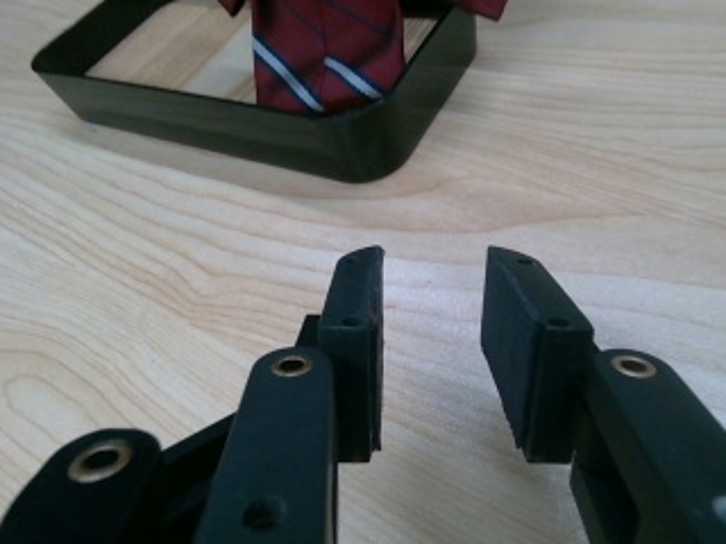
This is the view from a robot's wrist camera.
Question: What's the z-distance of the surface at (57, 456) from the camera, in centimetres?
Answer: About 5.9 centimetres.

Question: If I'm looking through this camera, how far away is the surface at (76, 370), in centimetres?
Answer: About 16.7 centimetres.

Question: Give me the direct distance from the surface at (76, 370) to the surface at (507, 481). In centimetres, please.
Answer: About 14.0 centimetres.

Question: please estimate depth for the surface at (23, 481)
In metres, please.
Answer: About 0.149 metres.

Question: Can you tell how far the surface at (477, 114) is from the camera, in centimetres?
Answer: About 18.3 centimetres.

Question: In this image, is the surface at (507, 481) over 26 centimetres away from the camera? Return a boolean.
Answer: False

